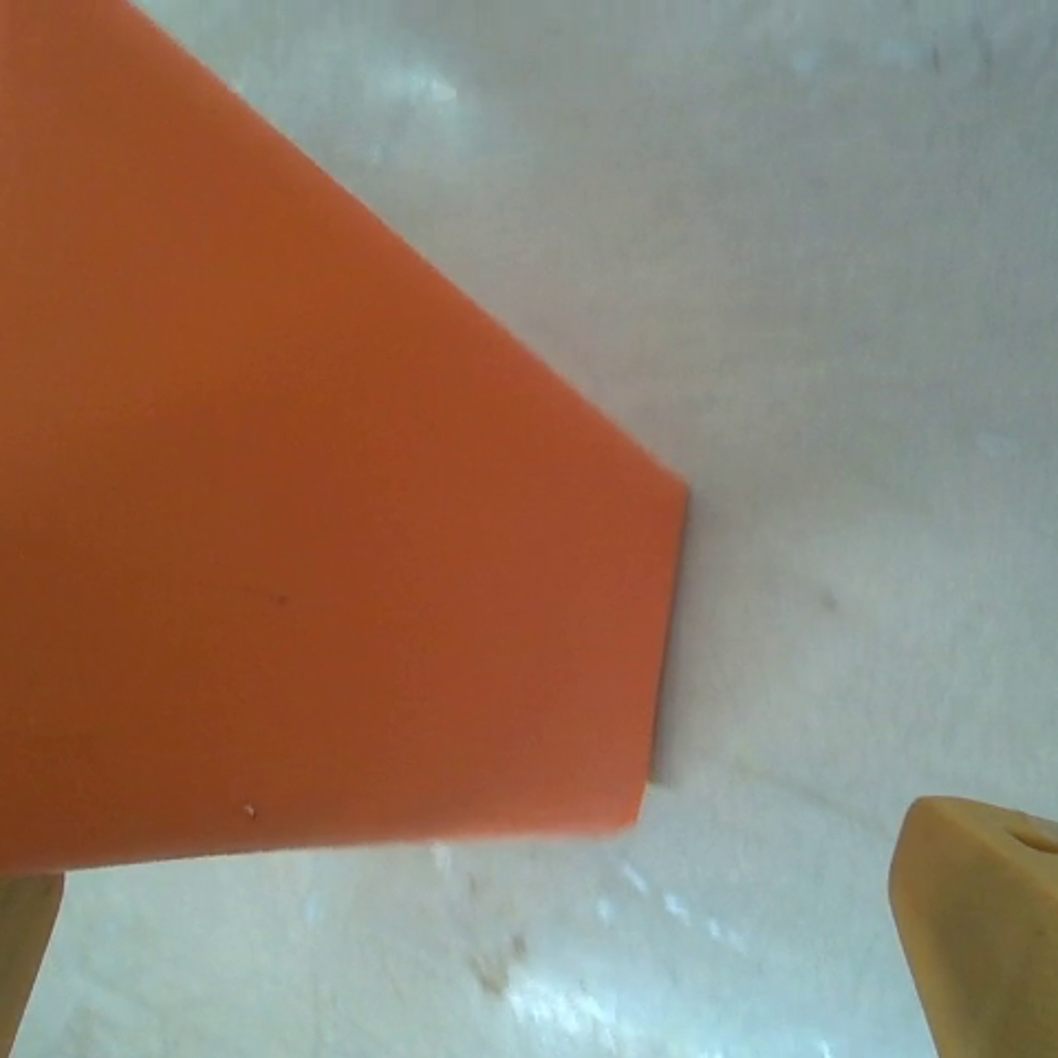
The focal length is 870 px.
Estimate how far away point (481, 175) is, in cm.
21.4
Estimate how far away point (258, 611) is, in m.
0.09
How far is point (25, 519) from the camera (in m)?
0.07
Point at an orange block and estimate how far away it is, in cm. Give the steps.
Location: (192, 538)
Edge pixels: (227, 93), (227, 849)
Size in pixels = 849 − 93 = 756 px
Actual size ≈ 7.3 cm
Distance = focal length × actual size / size in pixels = 870 × 7.3 / 756 = 8.4 cm
